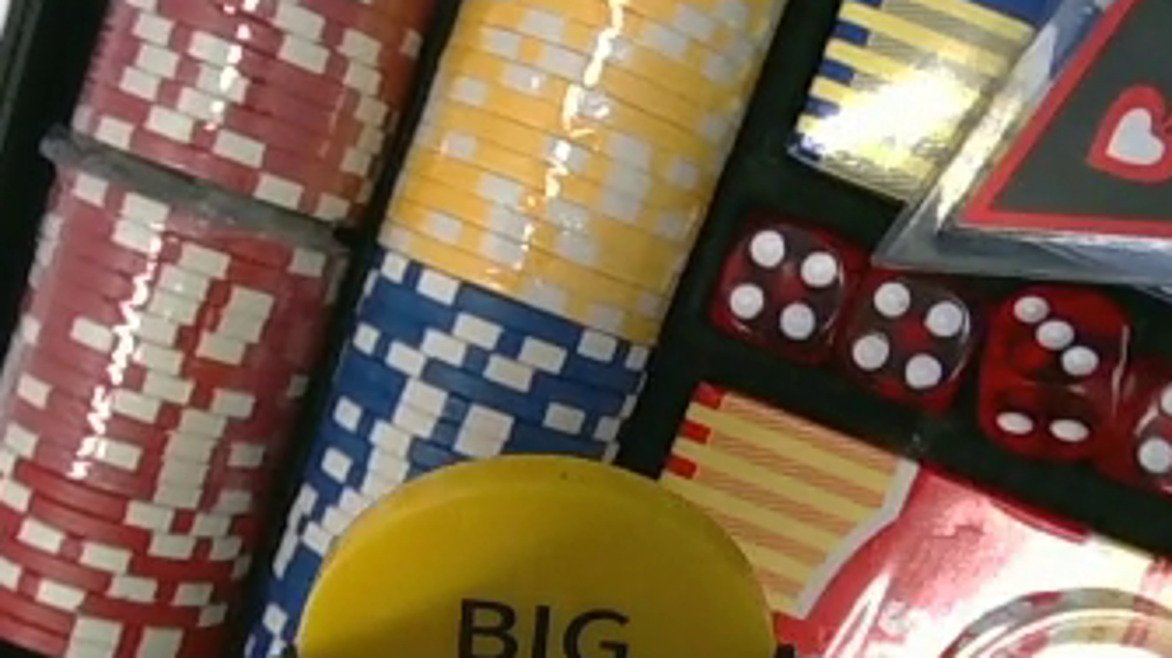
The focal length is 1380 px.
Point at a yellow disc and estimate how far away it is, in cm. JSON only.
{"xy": [537, 638], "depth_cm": 14.1}
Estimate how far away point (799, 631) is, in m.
0.19
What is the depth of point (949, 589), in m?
0.19
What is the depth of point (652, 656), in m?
0.14
